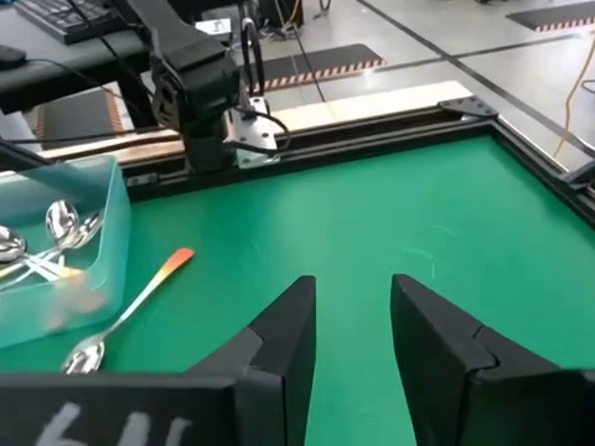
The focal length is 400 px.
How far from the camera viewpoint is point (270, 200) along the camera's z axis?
18.92 inches

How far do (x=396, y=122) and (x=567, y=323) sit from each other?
351 millimetres

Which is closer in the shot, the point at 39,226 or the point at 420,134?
the point at 39,226

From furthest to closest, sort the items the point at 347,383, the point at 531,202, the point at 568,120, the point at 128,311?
the point at 568,120, the point at 531,202, the point at 128,311, the point at 347,383

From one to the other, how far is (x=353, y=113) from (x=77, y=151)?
41.4 centimetres

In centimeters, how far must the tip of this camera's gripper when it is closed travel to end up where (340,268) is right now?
28.7

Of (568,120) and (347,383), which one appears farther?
(568,120)

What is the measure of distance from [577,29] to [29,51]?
4.137 meters

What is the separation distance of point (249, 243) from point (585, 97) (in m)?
2.935

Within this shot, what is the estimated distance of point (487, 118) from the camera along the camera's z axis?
1.826ft

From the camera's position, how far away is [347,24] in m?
4.038

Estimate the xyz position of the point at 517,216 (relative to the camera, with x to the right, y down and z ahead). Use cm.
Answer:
(23.7, -0.7, 42.5)

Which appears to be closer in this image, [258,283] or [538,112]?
[258,283]

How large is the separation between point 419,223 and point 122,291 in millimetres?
306

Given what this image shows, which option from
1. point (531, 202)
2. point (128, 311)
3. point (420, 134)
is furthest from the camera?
point (420, 134)

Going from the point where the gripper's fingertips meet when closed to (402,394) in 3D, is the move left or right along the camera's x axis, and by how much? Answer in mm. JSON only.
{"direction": "right", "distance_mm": 64}

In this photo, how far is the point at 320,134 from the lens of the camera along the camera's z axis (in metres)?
0.561

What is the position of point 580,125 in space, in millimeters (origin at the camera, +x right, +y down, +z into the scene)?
(1645, -565, 2269)

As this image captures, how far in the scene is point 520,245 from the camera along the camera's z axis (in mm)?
392

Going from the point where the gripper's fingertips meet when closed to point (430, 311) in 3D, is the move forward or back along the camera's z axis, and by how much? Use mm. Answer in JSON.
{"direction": "back", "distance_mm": 28}

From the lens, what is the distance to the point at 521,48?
3209 millimetres

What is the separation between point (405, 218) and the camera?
44.1cm

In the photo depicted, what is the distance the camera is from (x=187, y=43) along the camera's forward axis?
1.426 feet

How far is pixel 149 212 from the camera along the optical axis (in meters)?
0.481

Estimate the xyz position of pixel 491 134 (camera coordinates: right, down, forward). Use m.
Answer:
(0.270, -0.123, 0.549)

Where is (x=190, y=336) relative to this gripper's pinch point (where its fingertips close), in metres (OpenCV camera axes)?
(-0.105, 0.078, 0.237)

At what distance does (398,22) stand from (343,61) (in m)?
1.137
